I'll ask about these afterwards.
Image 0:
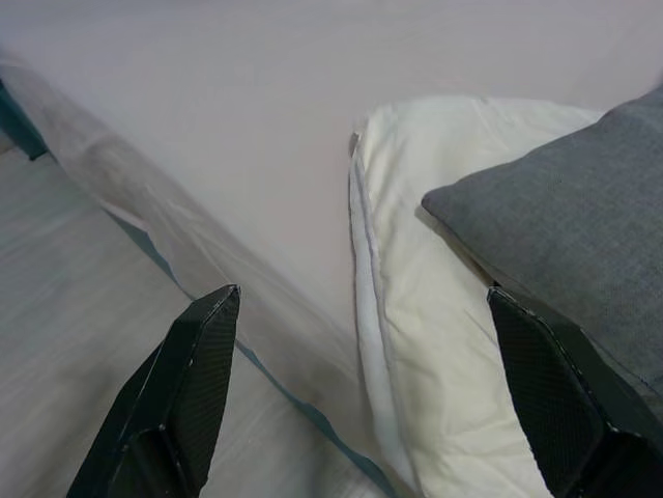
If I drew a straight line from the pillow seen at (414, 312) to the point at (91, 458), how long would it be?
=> 8.7 inches.
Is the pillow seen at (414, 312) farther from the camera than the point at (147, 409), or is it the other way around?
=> The pillow seen at (414, 312).
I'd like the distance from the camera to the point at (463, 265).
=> 10.5 inches.
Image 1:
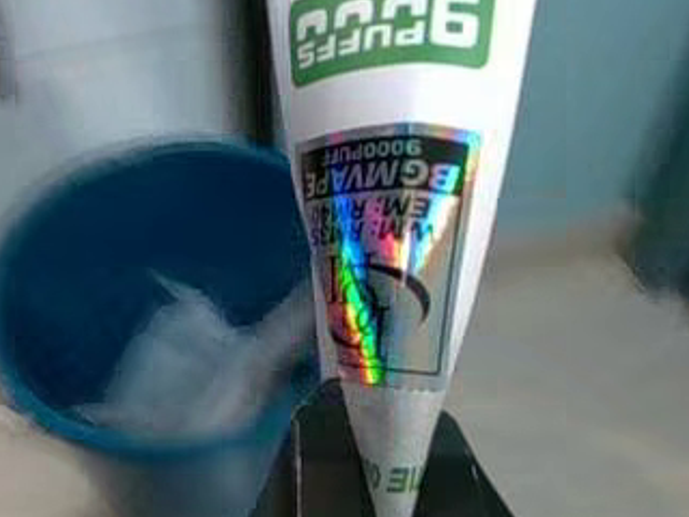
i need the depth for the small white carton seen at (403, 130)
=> 2.8 inches.
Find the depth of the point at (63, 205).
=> 27.5 inches.
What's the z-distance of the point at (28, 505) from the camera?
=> 32.5 inches.
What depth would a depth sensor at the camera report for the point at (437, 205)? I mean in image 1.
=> 2.8 inches.
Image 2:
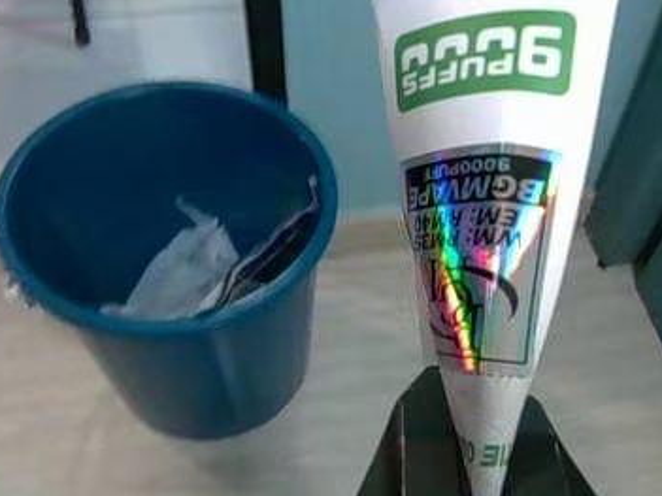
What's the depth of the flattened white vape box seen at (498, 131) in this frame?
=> 2.7 inches.
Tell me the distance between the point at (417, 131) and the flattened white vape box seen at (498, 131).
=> 0.3 inches.
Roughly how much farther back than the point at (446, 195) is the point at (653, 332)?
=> 34.3 inches.
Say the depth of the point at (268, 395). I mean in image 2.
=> 32.2 inches.
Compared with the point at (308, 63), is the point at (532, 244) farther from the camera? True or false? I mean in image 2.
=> False.
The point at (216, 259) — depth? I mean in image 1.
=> 31.9 inches.
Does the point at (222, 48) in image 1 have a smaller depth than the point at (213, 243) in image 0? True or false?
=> False.
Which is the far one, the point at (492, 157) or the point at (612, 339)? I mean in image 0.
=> The point at (492, 157).
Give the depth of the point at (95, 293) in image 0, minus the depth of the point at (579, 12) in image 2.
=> 30.8 inches.
